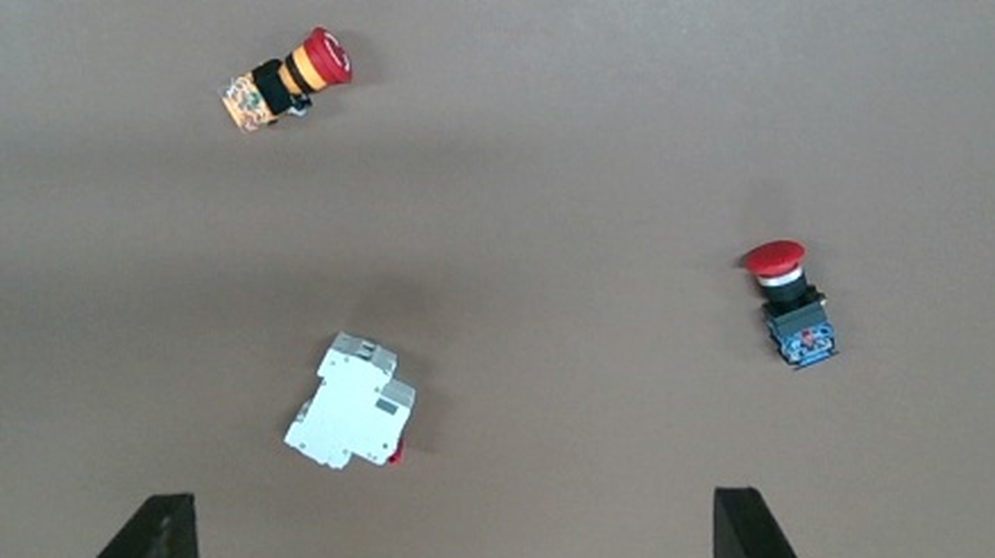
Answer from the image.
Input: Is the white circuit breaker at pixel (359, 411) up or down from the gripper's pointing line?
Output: Shift down.
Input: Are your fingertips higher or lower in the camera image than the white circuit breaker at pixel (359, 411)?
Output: In the camera image, the fingertips appear lower than the white circuit breaker at pixel (359, 411).
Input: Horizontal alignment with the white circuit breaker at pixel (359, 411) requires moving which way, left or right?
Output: Hmm, left.
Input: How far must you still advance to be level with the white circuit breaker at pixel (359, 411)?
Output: Approximately 39 cm.
